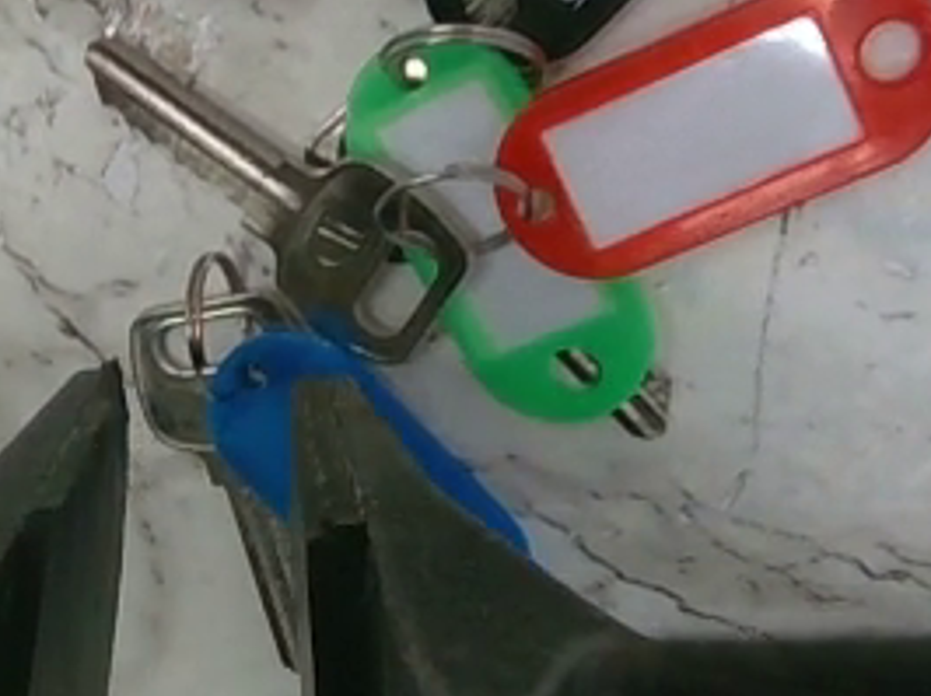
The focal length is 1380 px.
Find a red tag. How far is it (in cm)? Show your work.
Pixel: (817, 82)
Edge pixels: (688, 29), (768, 216)
Apparent size = sqrt((768 - 688)**2 + (216 - 29)**2) = 203 px
Actual size ~ 2.1 cm
Distance from the camera = focal length * actual size / apparent size = 1380 * 2.1 / 203 = 14.3 cm
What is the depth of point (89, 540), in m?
0.113
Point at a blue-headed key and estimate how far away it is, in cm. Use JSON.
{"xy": [250, 393], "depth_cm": 16.9}
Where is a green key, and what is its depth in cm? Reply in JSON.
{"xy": [428, 113], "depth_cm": 15.4}
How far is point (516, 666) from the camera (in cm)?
7.2
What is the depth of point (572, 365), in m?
0.159
